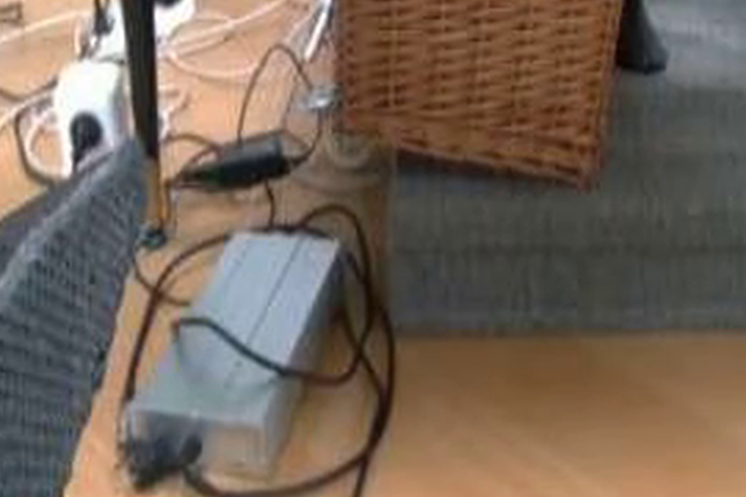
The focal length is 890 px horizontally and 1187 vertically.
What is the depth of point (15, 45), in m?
1.580
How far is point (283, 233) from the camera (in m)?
1.093
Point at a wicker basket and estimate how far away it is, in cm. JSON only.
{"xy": [473, 48], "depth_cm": 91.5}
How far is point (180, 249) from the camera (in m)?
1.090
